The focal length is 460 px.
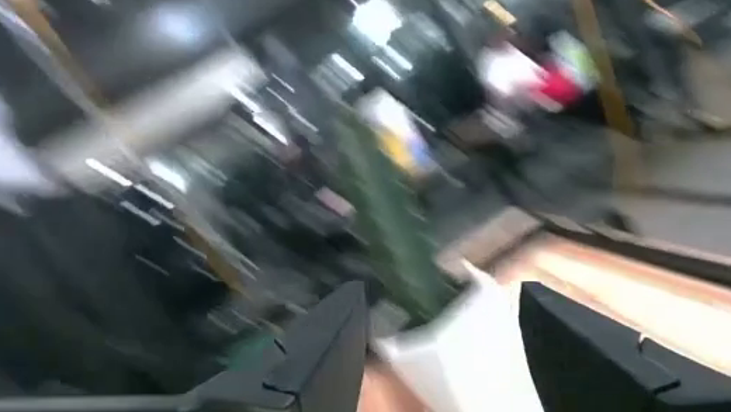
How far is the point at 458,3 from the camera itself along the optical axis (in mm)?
3151

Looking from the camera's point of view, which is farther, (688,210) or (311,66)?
(311,66)

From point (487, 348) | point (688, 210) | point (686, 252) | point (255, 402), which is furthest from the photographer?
point (688, 210)

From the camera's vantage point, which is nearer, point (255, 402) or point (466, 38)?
point (255, 402)

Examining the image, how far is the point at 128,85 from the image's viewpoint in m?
2.881

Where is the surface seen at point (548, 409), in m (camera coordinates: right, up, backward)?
(0.036, -0.040, -0.085)

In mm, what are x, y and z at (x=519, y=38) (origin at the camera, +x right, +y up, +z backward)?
(1078, 1168, -3119)

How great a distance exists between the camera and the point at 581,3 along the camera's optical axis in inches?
120.01

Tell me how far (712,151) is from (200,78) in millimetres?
3193

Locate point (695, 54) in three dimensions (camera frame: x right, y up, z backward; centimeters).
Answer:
(223.0, 103.1, -289.6)

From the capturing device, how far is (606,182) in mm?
2931

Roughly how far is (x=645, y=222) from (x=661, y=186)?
0.422 meters

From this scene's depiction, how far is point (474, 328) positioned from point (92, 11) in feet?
10.416

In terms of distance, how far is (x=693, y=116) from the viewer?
2.899 metres

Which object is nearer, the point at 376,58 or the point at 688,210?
the point at 688,210

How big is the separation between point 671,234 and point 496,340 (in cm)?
215.0

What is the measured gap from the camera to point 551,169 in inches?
112.46

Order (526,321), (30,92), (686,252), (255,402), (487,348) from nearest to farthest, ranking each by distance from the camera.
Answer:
(255,402), (526,321), (487,348), (686,252), (30,92)

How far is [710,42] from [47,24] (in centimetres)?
418.6

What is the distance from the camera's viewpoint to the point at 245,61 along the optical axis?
300.0 cm

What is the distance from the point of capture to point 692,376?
5.7cm

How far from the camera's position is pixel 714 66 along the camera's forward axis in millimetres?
2916

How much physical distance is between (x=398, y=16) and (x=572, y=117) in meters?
1.359
